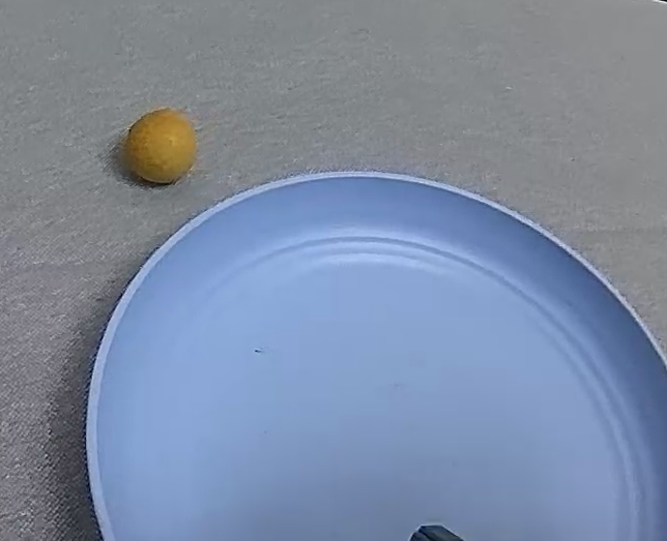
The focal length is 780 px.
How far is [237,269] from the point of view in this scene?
0.249 m

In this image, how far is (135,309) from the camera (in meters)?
0.214

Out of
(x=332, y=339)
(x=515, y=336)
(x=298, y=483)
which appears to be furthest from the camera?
(x=515, y=336)

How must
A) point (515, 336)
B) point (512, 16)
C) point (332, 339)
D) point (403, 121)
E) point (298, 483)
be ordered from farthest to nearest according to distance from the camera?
1. point (512, 16)
2. point (403, 121)
3. point (515, 336)
4. point (332, 339)
5. point (298, 483)

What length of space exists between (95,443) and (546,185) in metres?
0.239

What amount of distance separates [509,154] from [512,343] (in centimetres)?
11.2

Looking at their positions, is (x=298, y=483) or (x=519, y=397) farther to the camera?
(x=519, y=397)

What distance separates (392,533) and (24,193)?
17.3cm

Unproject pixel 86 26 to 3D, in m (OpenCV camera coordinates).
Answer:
(-0.109, -0.115, 0.330)

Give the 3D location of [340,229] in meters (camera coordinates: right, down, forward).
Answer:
(0.003, -0.015, 0.271)

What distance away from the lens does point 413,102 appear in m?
0.351

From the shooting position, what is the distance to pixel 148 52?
328mm

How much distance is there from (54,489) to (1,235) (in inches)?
3.81

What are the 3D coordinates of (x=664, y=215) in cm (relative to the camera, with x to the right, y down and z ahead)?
(16.6, -3.0, 35.8)

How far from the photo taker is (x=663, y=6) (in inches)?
20.45

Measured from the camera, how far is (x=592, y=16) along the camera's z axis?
467 millimetres

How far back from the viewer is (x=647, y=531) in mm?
234

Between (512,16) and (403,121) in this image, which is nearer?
(403,121)

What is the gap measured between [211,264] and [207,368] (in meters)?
0.034

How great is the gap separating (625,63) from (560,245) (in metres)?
0.224

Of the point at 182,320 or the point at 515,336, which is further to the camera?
the point at 515,336

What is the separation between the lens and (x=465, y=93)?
0.368 meters

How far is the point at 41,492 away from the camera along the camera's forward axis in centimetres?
19.7
